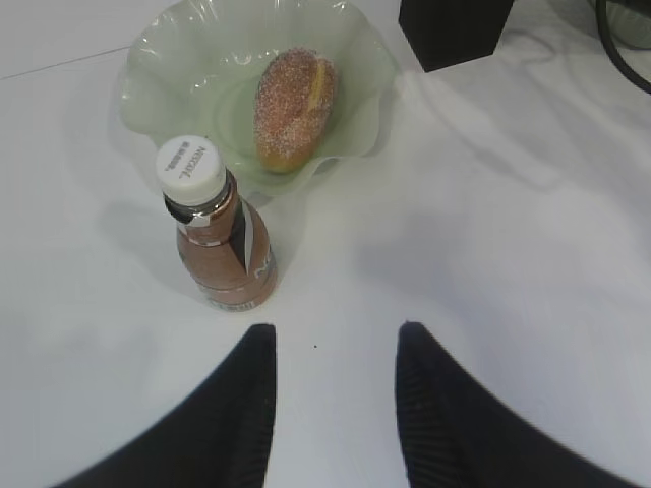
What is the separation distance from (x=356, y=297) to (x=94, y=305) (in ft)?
0.640

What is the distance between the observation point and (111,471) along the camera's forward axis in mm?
64

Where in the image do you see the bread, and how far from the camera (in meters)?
[295, 102], 0.382 meters

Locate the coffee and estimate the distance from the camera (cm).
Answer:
(216, 229), 26.6 cm

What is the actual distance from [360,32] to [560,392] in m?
0.321

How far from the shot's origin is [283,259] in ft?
1.276

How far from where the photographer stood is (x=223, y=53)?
1.508ft

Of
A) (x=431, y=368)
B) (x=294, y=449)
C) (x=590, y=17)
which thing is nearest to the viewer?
(x=431, y=368)

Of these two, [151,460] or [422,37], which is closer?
[151,460]

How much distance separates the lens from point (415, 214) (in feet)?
1.330

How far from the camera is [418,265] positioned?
385 mm

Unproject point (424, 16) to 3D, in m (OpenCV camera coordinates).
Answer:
(0.086, -0.184, 0.438)

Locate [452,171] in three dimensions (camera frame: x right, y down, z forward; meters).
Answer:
(0.106, -0.048, 0.423)

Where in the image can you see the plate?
(152,98)

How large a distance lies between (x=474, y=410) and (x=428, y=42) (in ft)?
1.380

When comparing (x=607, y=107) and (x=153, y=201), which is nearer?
(x=153, y=201)

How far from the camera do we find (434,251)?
0.391 meters

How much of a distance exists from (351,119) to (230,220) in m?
0.178

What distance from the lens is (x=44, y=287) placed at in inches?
15.01

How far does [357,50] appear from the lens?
0.430 metres
